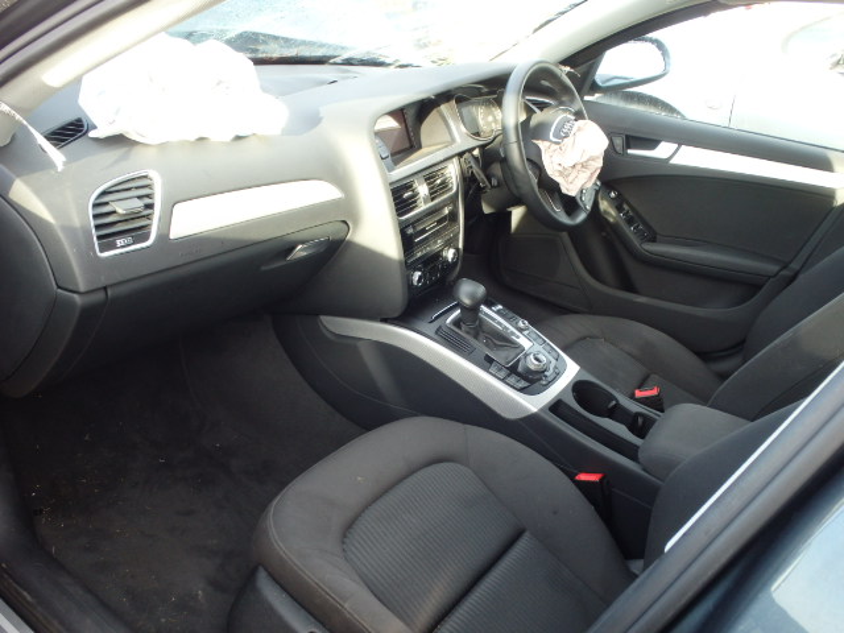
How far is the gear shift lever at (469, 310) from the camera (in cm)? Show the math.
Opposite edges: (473, 280), (463, 330)
Actual size ≈ 9.5 cm
Size in the image = √((473 − 463)² + (330 − 280)²) = 51 px
Focal length ≈ 680 px
Distance = focal length × actual size ÷ size in the image = 680 × 9.5 ÷ 51 = 126.7 cm
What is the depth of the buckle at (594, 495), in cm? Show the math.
Opposite edges: (576, 474), (610, 517)
Actual size ≈ 8.4 cm
Size in the image = √((610 − 576)² + (517 − 474)²) = 55 px
Distance = focal length × actual size ÷ size in the image = 680 × 8.4 ÷ 55 = 103.9 cm
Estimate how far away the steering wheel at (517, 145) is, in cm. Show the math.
Opposite edges: (541, 60), (551, 228)
Actual size ≈ 35.5 cm
Size in the image = √((551 − 541)² + (228 − 60)²) = 168 px
Distance = focal length × actual size ÷ size in the image = 680 × 35.5 ÷ 168 = 143.7 cm
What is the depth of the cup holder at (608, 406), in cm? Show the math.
Opposite edges: (571, 386), (649, 430)
Actual size ≈ 15.2 cm
Size in the image = √((649 − 571)² + (430 − 386)²) = 90 px
Distance = focal length × actual size ÷ size in the image = 680 × 15.2 ÷ 90 = 114.8 cm
